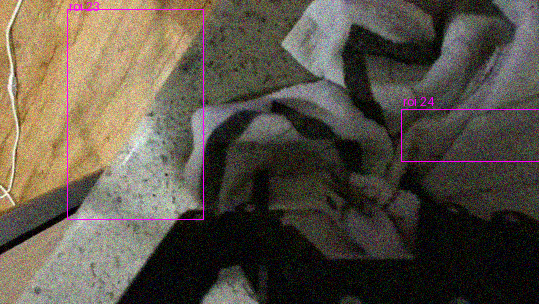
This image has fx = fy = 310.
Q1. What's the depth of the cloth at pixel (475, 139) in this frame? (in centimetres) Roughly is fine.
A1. 13 cm

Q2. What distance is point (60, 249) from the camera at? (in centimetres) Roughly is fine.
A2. 27 cm

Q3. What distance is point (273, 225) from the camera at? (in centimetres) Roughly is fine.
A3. 10 cm

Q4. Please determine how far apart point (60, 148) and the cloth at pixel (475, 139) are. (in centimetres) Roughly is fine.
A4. 167 cm

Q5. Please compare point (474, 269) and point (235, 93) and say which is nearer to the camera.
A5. point (474, 269)

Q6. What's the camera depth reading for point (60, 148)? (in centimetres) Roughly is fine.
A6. 142 cm

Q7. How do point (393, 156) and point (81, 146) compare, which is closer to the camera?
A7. point (393, 156)

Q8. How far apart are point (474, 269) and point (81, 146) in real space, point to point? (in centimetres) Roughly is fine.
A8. 158 cm

